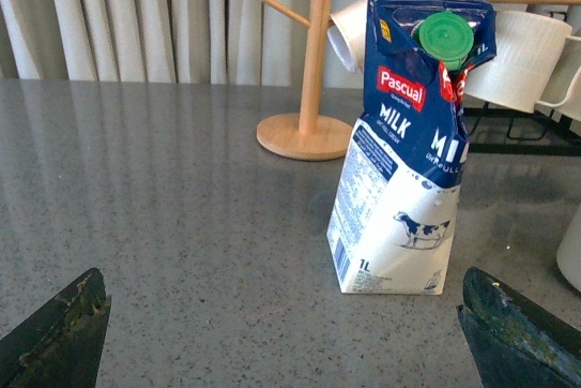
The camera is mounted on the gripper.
Tool tip up/down in camera frame to the green cap at (446, 35) = up
required lateral move for the wooden mug tree at (306, 135) = right
the carton at (392, 225) distance from fingertips = 18.3 cm
